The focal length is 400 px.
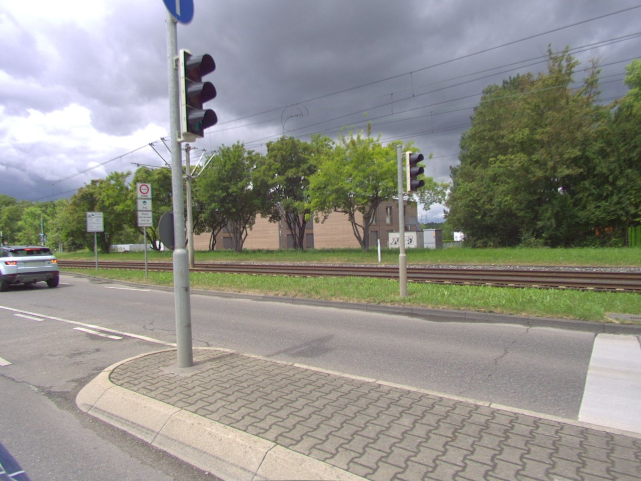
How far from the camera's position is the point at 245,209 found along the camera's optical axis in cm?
3045

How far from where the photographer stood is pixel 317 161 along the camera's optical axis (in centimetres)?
2724

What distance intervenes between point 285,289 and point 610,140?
2475cm

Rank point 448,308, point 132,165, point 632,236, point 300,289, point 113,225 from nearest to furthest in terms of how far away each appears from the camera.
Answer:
1. point 448,308
2. point 300,289
3. point 132,165
4. point 632,236
5. point 113,225

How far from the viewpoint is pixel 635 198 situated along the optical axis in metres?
24.5

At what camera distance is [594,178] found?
24825 mm

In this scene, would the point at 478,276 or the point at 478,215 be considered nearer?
the point at 478,276

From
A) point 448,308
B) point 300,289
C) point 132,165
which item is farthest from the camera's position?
point 132,165

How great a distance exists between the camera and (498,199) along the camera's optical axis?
2720cm

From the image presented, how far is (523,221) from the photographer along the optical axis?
29.2 m

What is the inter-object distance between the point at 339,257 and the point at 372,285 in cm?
1366

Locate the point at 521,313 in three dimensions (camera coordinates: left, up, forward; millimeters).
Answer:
(-3425, -1215, 7026)

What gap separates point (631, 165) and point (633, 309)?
22.9m

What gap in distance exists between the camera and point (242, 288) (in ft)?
36.7

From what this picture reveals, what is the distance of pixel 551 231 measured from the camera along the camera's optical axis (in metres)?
26.7

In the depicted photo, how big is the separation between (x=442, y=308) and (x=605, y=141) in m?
23.9

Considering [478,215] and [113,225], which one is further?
[113,225]

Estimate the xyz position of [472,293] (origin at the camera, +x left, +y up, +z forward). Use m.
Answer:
(-3.16, -1.08, 8.54)

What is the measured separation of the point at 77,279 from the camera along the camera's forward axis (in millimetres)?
19337

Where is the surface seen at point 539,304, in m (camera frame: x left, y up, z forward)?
(-3.81, -1.09, 7.20)

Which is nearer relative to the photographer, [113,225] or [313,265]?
[313,265]

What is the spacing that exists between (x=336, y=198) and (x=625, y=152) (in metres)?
17.0

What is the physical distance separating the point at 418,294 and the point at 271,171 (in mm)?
21599
